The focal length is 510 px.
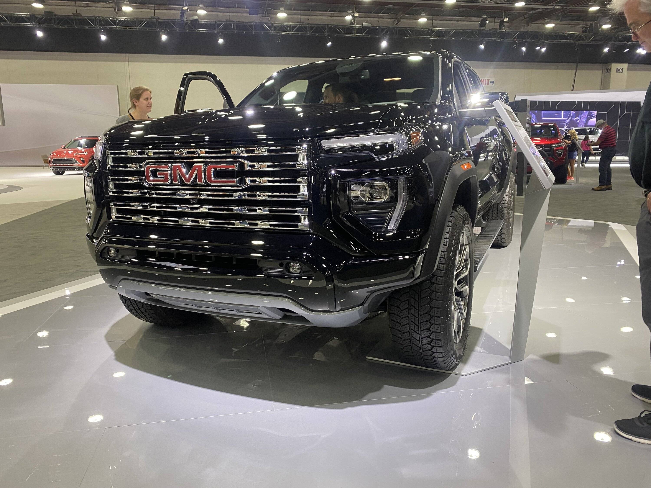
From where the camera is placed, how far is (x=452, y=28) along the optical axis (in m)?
19.1

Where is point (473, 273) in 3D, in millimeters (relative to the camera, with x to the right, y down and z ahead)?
(742, 148, 2535)

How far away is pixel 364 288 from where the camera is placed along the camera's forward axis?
1905 mm

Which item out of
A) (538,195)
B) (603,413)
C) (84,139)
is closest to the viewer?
(603,413)

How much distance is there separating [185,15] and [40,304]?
1482 cm

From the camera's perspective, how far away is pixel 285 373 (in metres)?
2.42

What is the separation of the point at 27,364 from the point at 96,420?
76 centimetres

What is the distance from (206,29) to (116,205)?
15683 mm

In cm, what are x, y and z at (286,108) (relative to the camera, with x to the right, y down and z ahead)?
(-17, -59, 220)

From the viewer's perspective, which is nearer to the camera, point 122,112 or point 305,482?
point 305,482

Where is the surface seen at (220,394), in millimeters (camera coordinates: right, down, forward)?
(-463, 665, 2236)

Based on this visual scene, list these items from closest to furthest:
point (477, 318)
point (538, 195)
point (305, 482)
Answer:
1. point (305, 482)
2. point (538, 195)
3. point (477, 318)

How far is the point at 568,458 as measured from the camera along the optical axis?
68.9 inches

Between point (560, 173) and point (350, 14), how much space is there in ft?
29.4

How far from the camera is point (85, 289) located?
3.79 meters

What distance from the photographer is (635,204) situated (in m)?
8.24

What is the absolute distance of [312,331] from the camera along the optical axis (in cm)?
289

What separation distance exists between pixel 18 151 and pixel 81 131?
2719 mm

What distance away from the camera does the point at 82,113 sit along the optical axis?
18.3 metres

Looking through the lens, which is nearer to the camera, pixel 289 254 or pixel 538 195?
pixel 289 254

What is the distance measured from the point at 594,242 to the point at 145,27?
619 inches

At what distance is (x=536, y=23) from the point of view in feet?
65.1

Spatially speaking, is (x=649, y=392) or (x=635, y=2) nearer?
(x=635, y=2)
